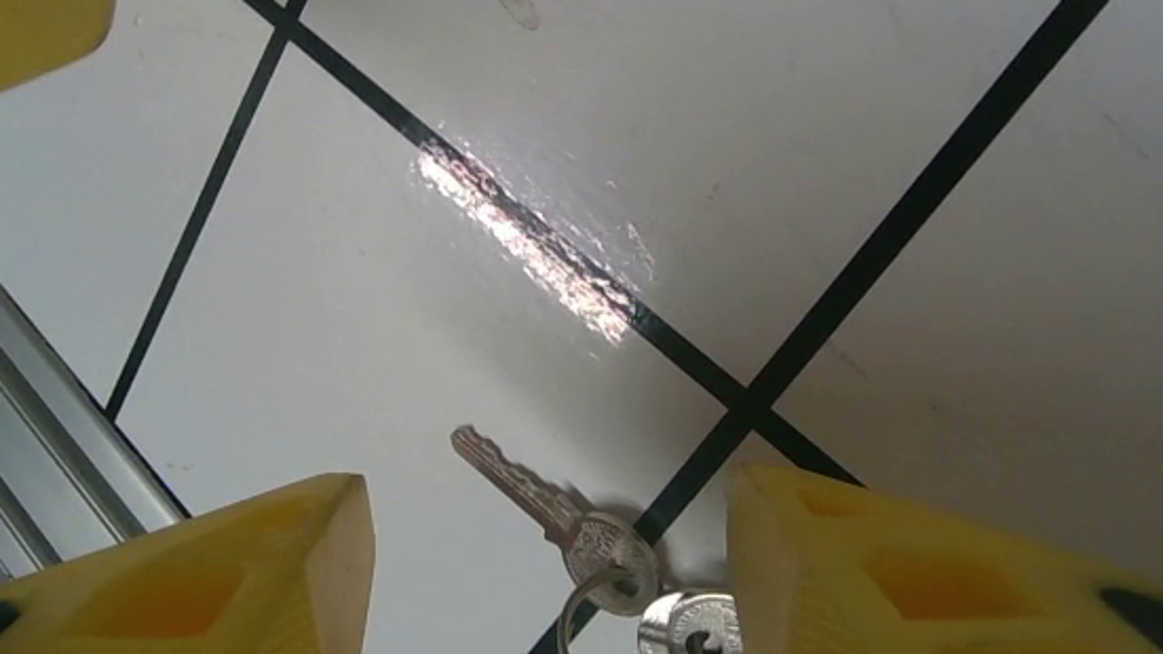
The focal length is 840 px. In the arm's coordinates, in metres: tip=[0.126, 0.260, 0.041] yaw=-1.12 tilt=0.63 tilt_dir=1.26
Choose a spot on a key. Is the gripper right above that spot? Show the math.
Key: pixel (532, 492)
Spot straight below the gripper: (648, 430)
Error right in the picture ≈ -0.020 m
Error up in the picture ≈ -0.013 m
Picture right, in the arm's axes = (cos(yaw), sin(yaw)) = (cos(-1.12), sin(-1.12)) = (0.436, -0.900)
Picture up, in the arm's axes = (-sin(yaw), cos(yaw)) = (0.900, 0.436)
Move = error right · picture right + error up · picture up = -0.020 · (0.436, -0.900) + (-0.013) · (0.900, 0.436) = (-0.020, 0.012) m
New position = tip + move = (0.126, 0.260) + (-0.020, 0.012) = (0.106, 0.272) m
Distance to move = √((-0.020)² + 0.012²) = 0.023 m
Lined up (within 0.02 m)? 0.023 ≥ 0.02, so no
